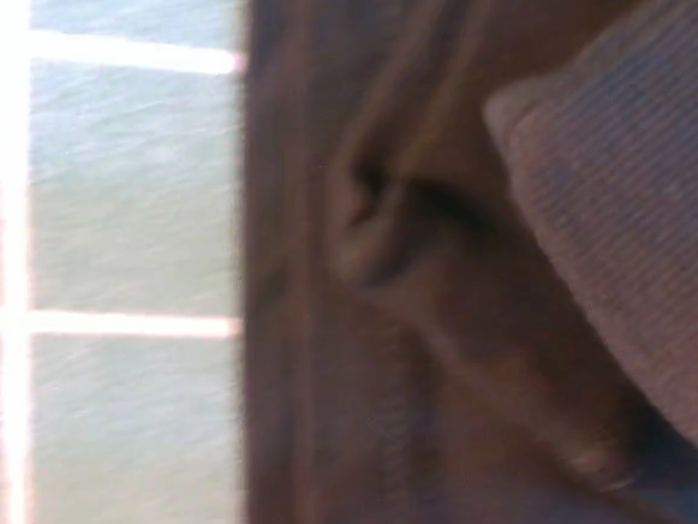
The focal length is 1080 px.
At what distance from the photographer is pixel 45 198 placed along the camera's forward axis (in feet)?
0.52

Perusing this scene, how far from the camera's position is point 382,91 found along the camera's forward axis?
6.33 inches

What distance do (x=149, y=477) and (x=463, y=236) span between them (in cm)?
6.0

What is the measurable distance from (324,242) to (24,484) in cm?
5.7

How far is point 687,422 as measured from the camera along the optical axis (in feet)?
0.36

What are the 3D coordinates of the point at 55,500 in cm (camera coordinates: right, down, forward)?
(-4.4, 3.6, 16.5)

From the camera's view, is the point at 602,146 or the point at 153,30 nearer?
the point at 602,146

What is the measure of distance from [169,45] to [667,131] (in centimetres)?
7.8

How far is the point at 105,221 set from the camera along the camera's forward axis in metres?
0.16

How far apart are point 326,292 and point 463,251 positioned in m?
0.02

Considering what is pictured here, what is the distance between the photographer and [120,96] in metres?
0.16

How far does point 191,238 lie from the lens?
16.2 cm

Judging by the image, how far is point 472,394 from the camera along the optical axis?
0.17 meters

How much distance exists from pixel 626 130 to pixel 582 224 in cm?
1.1

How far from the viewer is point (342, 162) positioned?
0.16 m

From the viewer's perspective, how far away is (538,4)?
16.0 centimetres

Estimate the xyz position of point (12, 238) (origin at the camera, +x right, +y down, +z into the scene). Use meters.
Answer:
(-0.047, -0.003, 0.159)

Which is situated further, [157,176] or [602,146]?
[157,176]

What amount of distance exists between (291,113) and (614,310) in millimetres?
66

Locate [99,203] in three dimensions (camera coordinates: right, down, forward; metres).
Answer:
(-0.035, -0.008, 0.159)

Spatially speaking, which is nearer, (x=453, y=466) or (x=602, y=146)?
(x=602, y=146)
